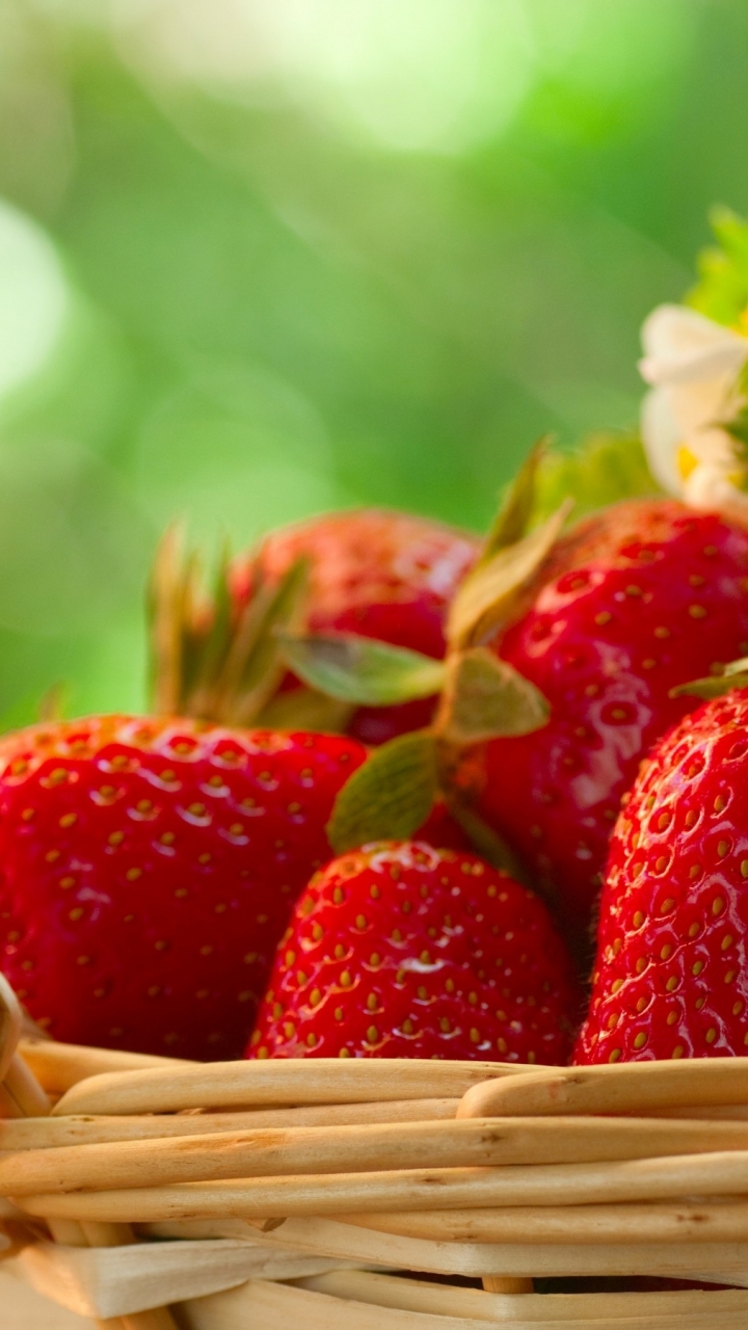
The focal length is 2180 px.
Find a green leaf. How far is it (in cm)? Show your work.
Pixel: (361, 668)
Endpoints: (283, 654), (442, 684)
Apparent size = sqrt((442 - 283)^2 + (684 - 654)^2) = 162 px
Actual size: about 1.6 cm
Distance from the camera = focal length * actual size / apparent size = 2180 * 1.6 / 162 = 21.5 cm
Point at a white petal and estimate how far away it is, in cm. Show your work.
Pixel: (662, 440)
Endpoints: (653, 389), (671, 494)
Apparent size = sqrt((671 - 653)^2 + (494 - 389)^2) = 107 px
Actual size: about 1.1 cm
Distance from the camera = focal length * actual size / apparent size = 2180 * 1.1 / 107 = 22.4 cm
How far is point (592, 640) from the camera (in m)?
0.20
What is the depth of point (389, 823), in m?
0.20
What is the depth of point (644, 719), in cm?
19.3
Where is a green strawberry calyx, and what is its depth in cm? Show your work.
Pixel: (457, 684)
Endpoints: (341, 851), (544, 441)
Apparent size = sqrt((544 - 341)^2 + (851 - 441)^2) = 458 px
Actual size: about 4.3 cm
Distance from the camera = focal length * actual size / apparent size = 2180 * 4.3 / 458 = 20.5 cm
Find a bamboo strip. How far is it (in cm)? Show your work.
Pixel: (277, 1086)
Endpoints: (65, 1093), (521, 1069)
Apparent size = sqrt((521 - 65)^2 + (1093 - 1069)^2) = 457 px
Actual size: about 3.3 cm
Distance from the camera = focal length * actual size / apparent size = 2180 * 3.3 / 457 = 15.7 cm
